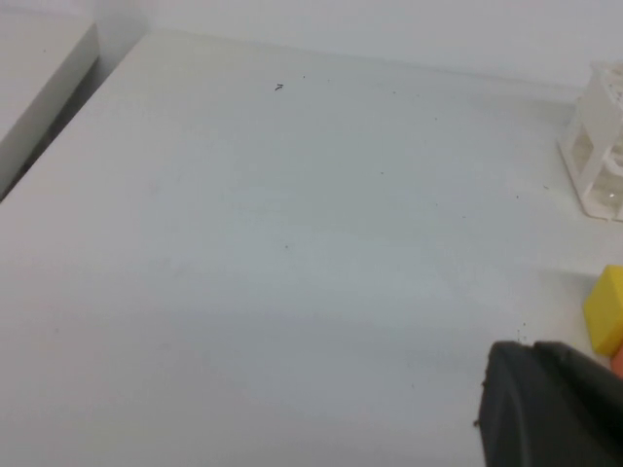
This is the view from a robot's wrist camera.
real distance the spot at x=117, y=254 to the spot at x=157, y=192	61 mm
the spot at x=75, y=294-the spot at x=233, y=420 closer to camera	the spot at x=233, y=420
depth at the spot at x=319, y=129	449 mm
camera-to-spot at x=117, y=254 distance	330 mm
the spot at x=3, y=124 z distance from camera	406 mm
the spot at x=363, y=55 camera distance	544 mm
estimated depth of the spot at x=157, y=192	376 mm
